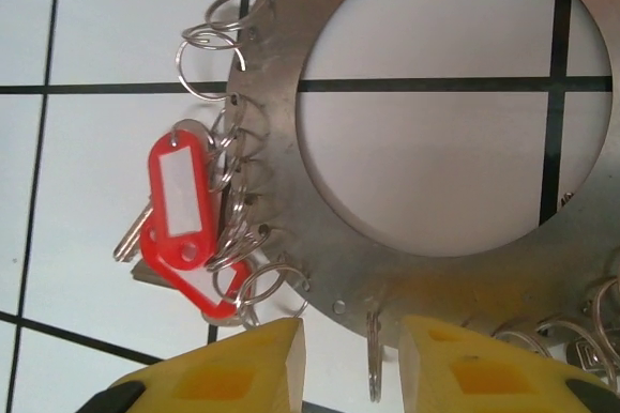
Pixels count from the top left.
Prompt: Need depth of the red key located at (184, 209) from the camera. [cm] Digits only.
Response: 14.4

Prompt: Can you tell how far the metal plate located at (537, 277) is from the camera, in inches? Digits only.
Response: 4.2

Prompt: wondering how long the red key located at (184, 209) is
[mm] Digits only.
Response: 48

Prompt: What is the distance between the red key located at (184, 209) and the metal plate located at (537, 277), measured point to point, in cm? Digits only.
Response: 11.1

